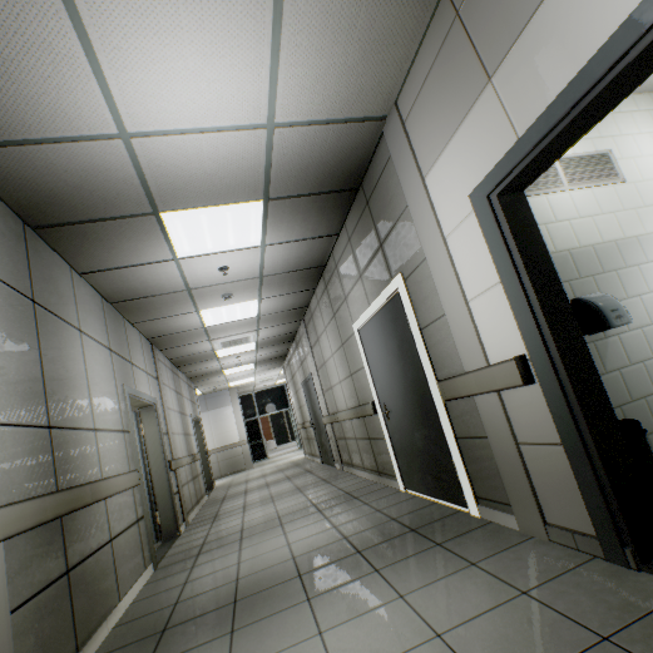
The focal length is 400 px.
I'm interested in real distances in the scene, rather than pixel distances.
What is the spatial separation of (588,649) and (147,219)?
418 cm

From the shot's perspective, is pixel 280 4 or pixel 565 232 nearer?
pixel 280 4

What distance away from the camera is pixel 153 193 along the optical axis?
3.48 m

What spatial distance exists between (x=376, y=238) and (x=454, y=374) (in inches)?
65.4

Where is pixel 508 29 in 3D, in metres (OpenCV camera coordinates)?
(0.91, -1.49, 1.95)

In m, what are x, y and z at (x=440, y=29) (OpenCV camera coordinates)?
(0.71, -1.85, 2.45)

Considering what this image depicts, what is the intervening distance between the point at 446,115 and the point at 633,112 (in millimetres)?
2572

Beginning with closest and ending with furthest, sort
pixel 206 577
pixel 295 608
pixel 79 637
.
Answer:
pixel 295 608 < pixel 79 637 < pixel 206 577

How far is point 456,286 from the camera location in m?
2.82

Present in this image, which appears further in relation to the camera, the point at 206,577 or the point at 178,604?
the point at 206,577

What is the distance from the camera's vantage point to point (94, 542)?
11.1 ft

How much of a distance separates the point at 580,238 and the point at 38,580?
448 centimetres

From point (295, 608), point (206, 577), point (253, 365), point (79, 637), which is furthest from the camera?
point (253, 365)

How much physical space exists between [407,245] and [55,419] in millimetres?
3140

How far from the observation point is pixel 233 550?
4524 millimetres

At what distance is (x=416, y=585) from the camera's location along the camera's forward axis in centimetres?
241

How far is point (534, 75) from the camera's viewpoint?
73.3 inches

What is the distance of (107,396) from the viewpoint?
4.52 meters

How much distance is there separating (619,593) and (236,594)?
2.65m

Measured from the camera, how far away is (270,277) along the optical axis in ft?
19.7

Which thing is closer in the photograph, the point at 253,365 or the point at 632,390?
the point at 632,390

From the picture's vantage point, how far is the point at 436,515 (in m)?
3.59

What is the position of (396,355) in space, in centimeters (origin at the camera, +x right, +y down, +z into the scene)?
(75, 30, 420)
